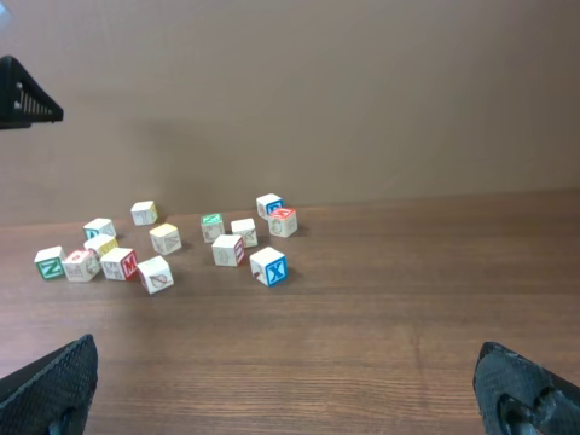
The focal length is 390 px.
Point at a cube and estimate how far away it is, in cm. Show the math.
Position in the image: (230, 243)
Edges: (213, 250), (243, 250)
Size in the image = 243 - 213 = 30 px
Real size ≈ 3.8 cm
Distance from the camera = focal length * real size / size in the image = 390 * 3.8 / 30 = 49.4 cm
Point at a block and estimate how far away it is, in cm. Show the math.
Position in the image: (267, 260)
Edges: (261, 250), (278, 283)
Size in the image = sqrt((278 - 261)^2 + (283 - 250)^2) = 37 px
Real size ≈ 4.3 cm
Distance from the camera = focal length * real size / size in the image = 390 * 4.3 / 37 = 45.3 cm
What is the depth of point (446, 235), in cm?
51.2
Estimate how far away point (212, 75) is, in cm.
56.9
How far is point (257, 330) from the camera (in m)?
0.39
